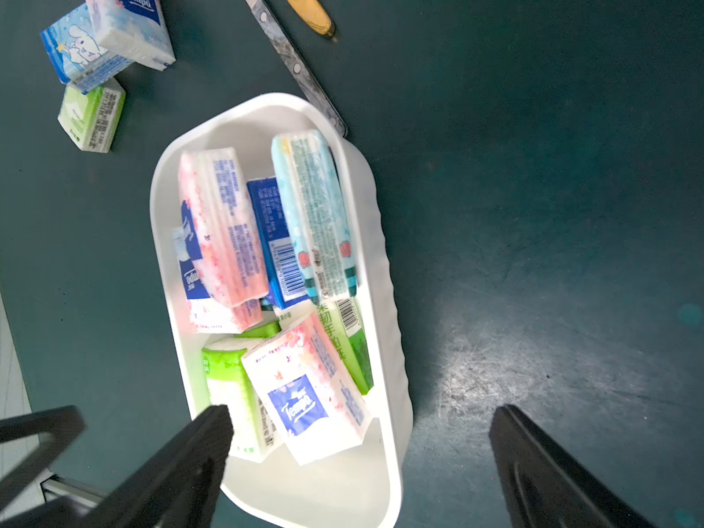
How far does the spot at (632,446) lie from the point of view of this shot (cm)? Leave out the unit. 16.5
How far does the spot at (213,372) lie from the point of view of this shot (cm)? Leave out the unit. 22.2
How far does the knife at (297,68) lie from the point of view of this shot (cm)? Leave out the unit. 21.3
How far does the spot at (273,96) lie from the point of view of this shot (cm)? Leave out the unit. 15.7
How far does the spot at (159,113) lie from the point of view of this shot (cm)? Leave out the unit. 30.0
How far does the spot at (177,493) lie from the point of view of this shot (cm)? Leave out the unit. 7.1
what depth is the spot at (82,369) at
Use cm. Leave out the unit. 44.4
